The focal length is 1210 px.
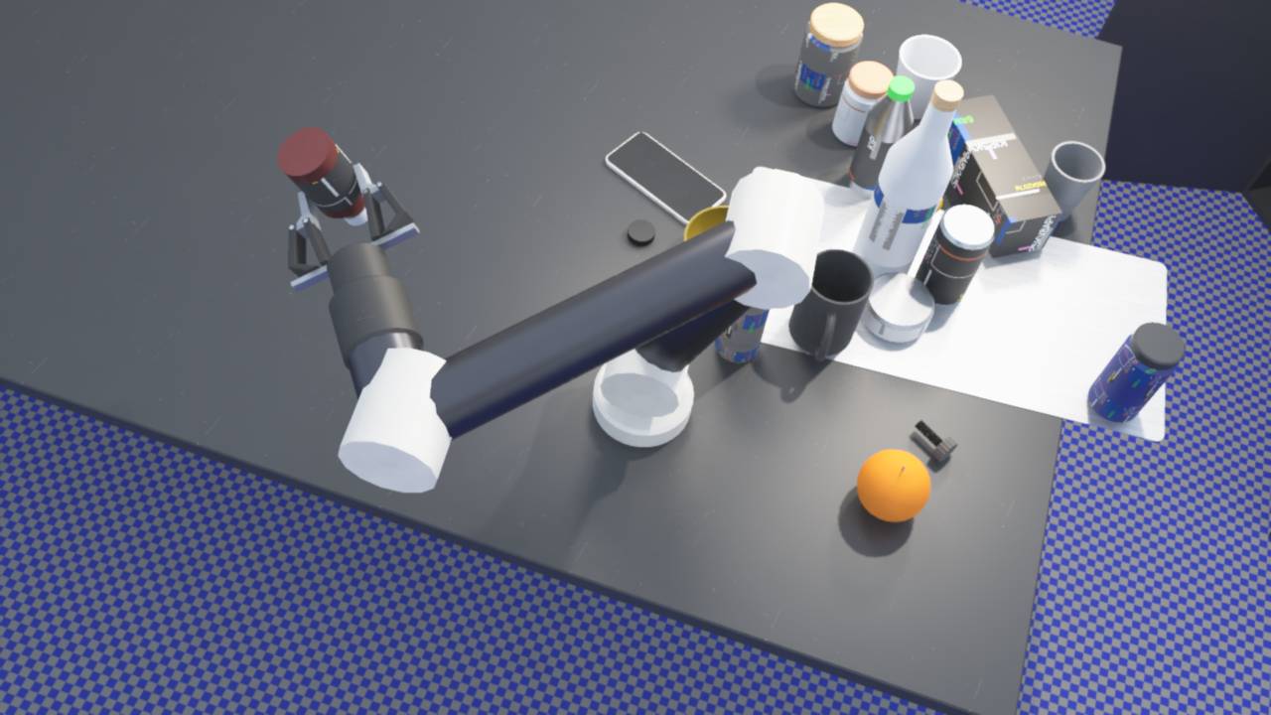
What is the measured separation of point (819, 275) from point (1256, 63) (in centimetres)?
129.7

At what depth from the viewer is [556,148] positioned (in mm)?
1592

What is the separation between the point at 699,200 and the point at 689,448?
14.07 inches

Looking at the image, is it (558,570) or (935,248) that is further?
(935,248)

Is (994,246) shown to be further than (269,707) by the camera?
No

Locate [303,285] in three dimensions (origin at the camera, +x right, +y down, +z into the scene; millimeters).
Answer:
(-310, -67, 1129)

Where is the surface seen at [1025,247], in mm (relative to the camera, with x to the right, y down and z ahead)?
(498, -140, 1543)

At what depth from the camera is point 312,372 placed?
1383 mm

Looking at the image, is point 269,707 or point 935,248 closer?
point 935,248

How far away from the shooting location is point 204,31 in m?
1.66

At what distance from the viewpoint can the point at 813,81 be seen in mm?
1626

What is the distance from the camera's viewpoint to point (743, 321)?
4.442 ft

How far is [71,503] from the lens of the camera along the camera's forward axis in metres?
1.97

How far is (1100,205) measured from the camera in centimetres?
248.0

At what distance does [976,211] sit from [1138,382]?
10.52 inches

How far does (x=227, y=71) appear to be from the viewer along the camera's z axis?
1622mm

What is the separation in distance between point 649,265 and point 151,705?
47.57 inches
